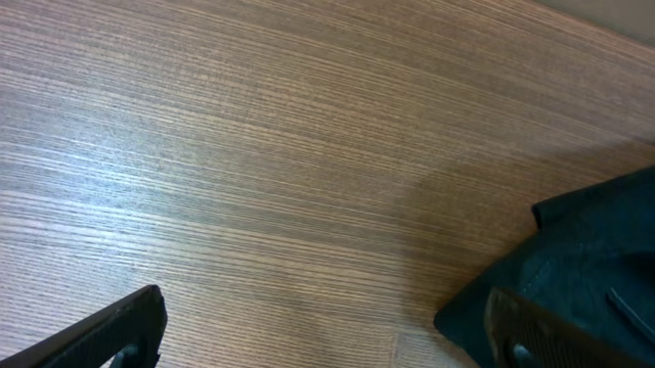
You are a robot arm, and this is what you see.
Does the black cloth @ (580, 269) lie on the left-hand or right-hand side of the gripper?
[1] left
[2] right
2
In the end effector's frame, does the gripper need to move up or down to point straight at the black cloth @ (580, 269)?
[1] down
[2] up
1
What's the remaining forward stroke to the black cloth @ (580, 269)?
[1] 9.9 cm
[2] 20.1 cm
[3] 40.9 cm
1
